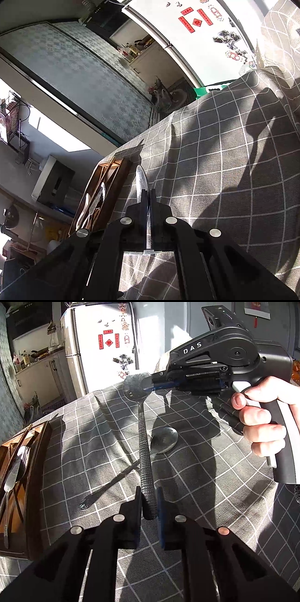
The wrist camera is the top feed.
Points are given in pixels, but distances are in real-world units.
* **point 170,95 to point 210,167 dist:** 71.4 inches.
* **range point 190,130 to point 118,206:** 8.9 inches.
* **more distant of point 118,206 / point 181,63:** Point 181,63.
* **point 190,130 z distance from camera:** 10.7 inches.
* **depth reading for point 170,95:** 71.8 inches.
